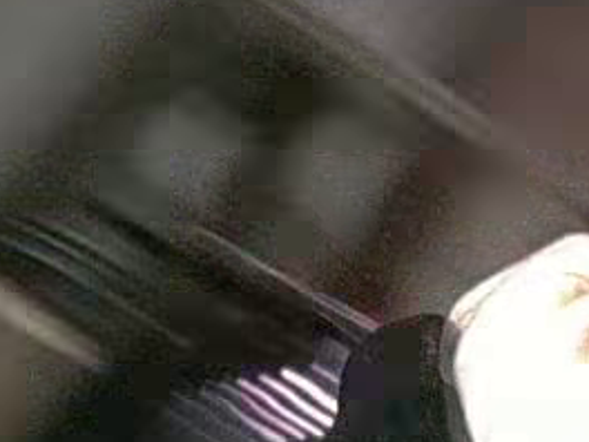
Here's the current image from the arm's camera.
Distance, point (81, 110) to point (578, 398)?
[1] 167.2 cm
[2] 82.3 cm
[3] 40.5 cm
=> 2
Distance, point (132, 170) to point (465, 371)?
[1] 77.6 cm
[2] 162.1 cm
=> 1
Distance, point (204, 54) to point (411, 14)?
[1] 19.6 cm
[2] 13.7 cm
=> 1
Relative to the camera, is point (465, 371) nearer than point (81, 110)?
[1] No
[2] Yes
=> 2
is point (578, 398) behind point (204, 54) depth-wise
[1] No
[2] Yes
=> 1
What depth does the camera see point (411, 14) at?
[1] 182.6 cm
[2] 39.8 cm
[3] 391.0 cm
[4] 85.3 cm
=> 4
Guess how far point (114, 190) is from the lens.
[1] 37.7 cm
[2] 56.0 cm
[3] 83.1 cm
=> 3
